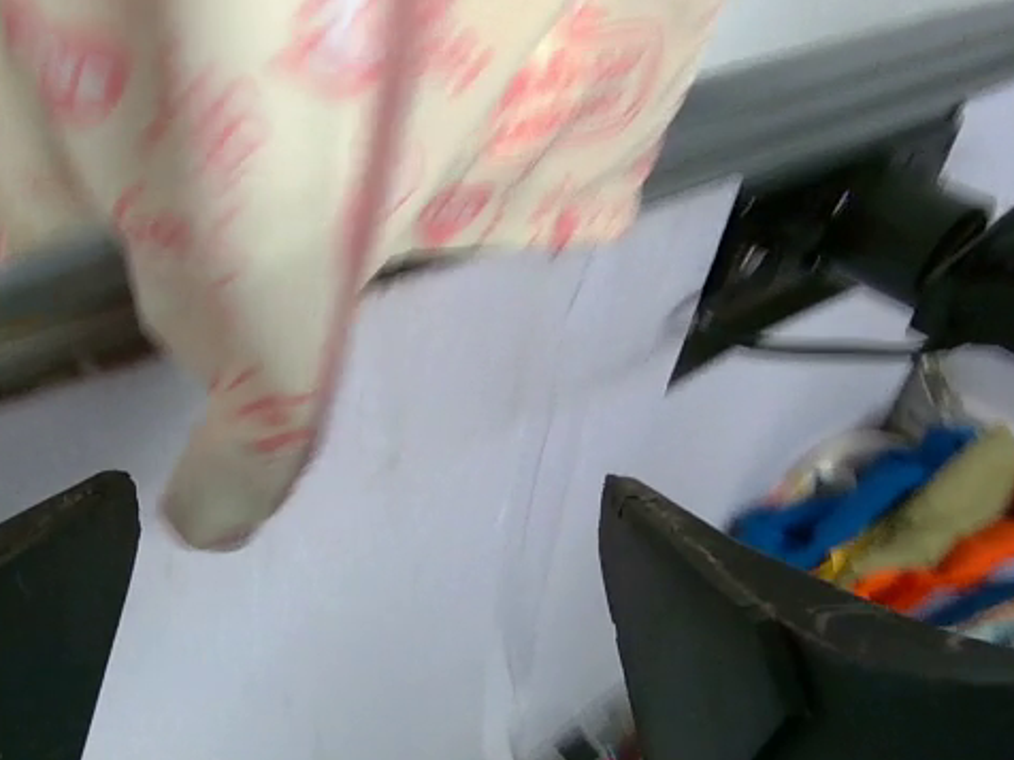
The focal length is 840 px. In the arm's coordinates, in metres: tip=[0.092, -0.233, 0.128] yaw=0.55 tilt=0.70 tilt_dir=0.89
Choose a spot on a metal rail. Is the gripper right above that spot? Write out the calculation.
Metal rail: at (923, 64)
Where the gripper would land: (256, 391)
Offset right in the picture: about 0.427 m
Offset up in the picture: about -0.025 m, ignoring height (the point only appears above the landing spot because of the viewpoint)
Picture right, in the arm's axes = (cos(yaw), sin(yaw)) = (cos(0.55), sin(0.55)) = (0.853, 0.523)
Picture up, in the arm's axes = (-sin(yaw), cos(yaw)) = (-0.523, 0.853)
Move = offset right * picture right + offset up * picture up = 0.427 * (0.853, 0.523) + (-0.025) * (-0.523, 0.853) = (0.377, 0.202) m
Goal = tip + move = (0.092, -0.233) + (0.377, 0.202) = (0.469, -0.031) m
Length of the move = sqrt(0.377^2 + 0.202^2) = 0.428 m
Lined up (within 0.02 m)? 0.428 >= 0.02, so no
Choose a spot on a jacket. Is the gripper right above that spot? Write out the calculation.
Jacket: at (263, 73)
Where the gripper would land: (256, 391)
Offset right in the picture: about 0.017 m
Offset up in the picture: about 0.058 m
Picture right, in the arm's axes = (cos(yaw), sin(yaw)) = (cos(0.55), sin(0.55)) = (0.853, 0.523)
Picture up, in the arm's axes = (-sin(yaw), cos(yaw)) = (-0.523, 0.853)
Move = offset right * picture right + offset up * picture up = 0.017 * (0.853, 0.523) + 0.058 * (-0.523, 0.853) = (-0.016, 0.058) m
Goal = tip + move = (0.092, -0.233) + (-0.016, 0.058) = (0.076, -0.175) m
Length of the move = sqrt((-0.016)^2 + 0.058^2) = 0.060 m
Lined up (within 0.02 m)? 0.060 >= 0.02, so no
